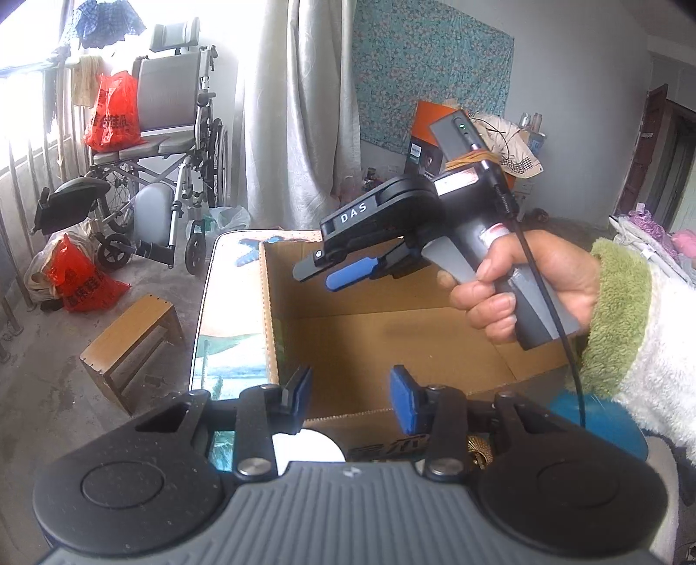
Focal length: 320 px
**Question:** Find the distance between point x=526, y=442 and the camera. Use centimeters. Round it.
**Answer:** 6cm.

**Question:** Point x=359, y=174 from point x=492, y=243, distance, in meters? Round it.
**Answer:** 1.42m.

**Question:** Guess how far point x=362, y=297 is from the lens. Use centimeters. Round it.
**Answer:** 43cm.

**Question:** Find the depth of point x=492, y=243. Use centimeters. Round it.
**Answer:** 21cm.

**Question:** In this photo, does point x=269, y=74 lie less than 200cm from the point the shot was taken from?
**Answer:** Yes.

